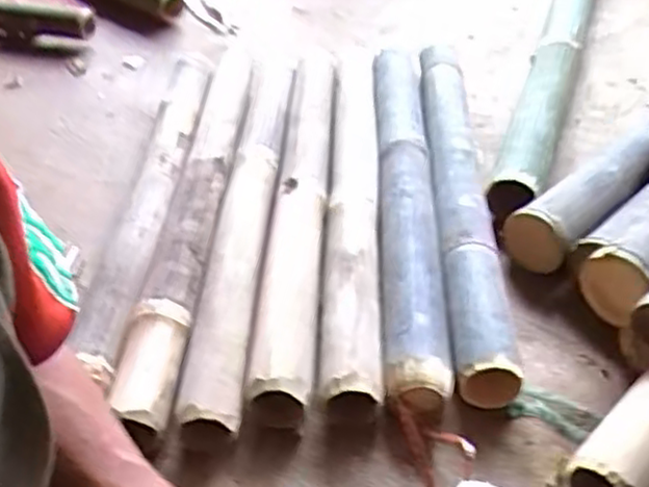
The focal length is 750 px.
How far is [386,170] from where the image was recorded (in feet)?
2.932

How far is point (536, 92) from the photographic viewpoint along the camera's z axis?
3.376ft

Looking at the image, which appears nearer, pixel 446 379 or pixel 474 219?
pixel 446 379

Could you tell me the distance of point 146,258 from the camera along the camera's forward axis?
0.765 metres

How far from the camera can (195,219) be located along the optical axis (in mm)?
813

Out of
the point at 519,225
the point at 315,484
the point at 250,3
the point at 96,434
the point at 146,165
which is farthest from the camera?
the point at 250,3

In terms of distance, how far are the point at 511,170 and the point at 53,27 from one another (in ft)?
2.566

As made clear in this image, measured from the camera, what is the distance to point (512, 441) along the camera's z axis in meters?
0.654

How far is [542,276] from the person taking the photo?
2.707 ft

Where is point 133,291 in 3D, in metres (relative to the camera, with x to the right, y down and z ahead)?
(-0.187, 0.047, 0.733)

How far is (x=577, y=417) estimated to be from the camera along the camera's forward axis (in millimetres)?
685

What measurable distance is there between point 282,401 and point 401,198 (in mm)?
298

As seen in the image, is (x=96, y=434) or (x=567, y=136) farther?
(x=567, y=136)

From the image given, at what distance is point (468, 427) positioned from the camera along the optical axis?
26.28 inches

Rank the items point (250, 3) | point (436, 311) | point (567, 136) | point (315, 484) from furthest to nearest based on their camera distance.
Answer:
point (250, 3) > point (567, 136) > point (436, 311) > point (315, 484)

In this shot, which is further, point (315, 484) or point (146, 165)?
point (146, 165)

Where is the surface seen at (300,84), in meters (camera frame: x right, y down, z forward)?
(-0.035, -0.225, 1.057)

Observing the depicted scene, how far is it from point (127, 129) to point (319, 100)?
0.874ft

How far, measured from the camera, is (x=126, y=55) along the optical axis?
3.867 feet

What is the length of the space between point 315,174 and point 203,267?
0.609 ft

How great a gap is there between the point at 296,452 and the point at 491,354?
0.192 meters

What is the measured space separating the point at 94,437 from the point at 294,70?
784 millimetres

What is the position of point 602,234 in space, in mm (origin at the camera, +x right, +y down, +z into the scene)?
(285, -9, 762)
